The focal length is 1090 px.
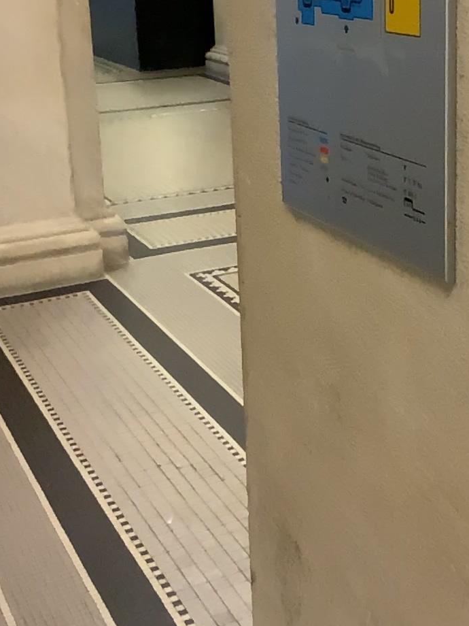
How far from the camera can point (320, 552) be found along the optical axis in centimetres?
170

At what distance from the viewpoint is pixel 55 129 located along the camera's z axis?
489cm

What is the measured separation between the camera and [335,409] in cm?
155

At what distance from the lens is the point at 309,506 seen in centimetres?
171

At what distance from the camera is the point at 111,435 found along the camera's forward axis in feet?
11.7

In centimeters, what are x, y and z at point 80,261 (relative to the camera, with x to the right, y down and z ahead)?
(-70, -24, 503)

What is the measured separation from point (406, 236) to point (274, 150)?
0.37 metres

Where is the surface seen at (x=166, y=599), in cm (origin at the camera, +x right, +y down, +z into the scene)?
(-15, 67, 272)

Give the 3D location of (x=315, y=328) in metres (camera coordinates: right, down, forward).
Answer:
(0.11, 0.02, 1.56)

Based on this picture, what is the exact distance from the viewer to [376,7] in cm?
122

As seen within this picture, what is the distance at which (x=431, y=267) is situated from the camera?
4.02 ft

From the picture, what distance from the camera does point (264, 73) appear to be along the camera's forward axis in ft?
5.12

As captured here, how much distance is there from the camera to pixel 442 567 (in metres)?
1.36
